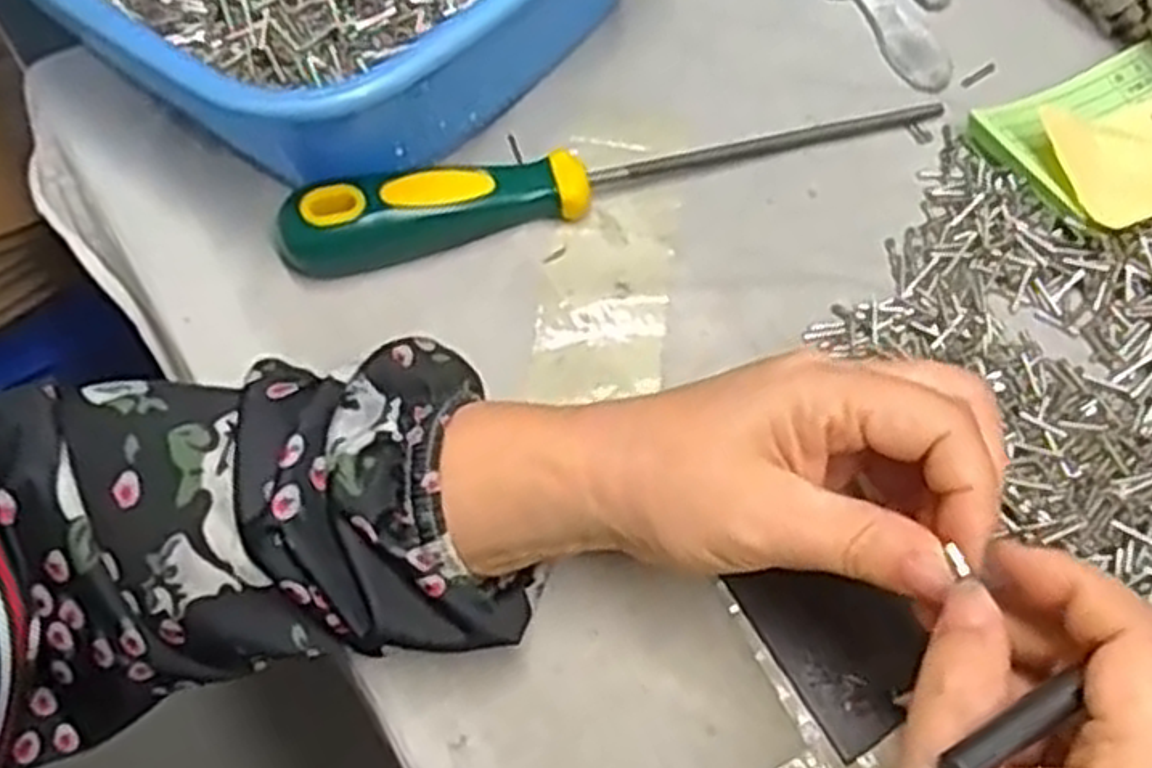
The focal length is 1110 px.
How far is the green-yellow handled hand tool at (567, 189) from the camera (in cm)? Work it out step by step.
Opposite edges: (276, 227), (938, 118)
True span parallel to the image plane: about 24.8 cm
Span in the image = sqrt((938 - 276)^2 + (227 - 118)^2) = 671 px
Depth = focal length * true span / span in the image = 1110 * 24.8 / 671 = 41.0 cm
